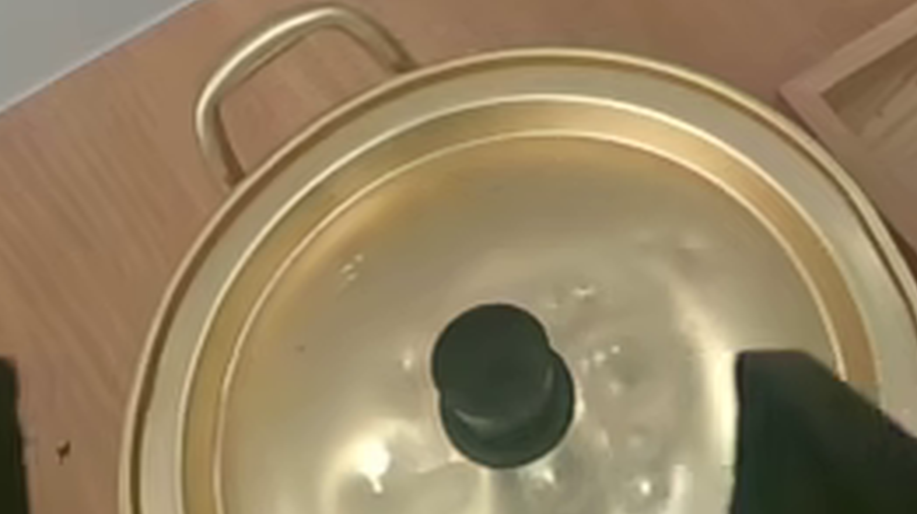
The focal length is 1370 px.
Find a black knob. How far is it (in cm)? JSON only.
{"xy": [502, 379], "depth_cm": 25.6}
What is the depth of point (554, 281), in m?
0.293
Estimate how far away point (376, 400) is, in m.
0.285
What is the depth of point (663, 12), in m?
0.416
